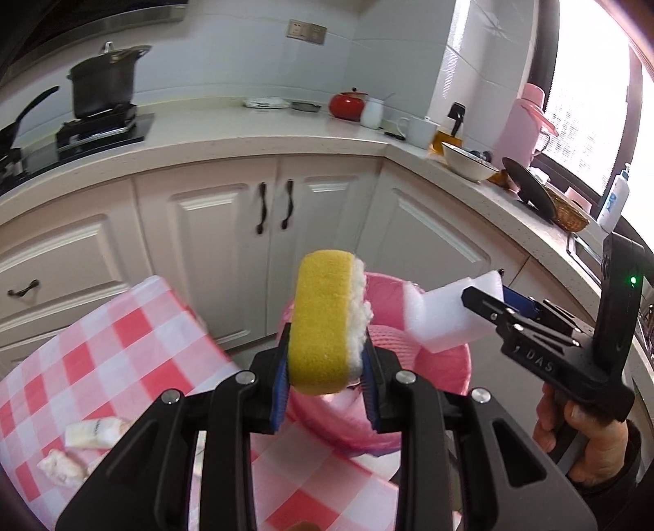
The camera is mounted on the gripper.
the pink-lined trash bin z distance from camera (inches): 13
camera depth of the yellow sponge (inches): 4
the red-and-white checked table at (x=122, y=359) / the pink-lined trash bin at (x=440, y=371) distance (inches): 18
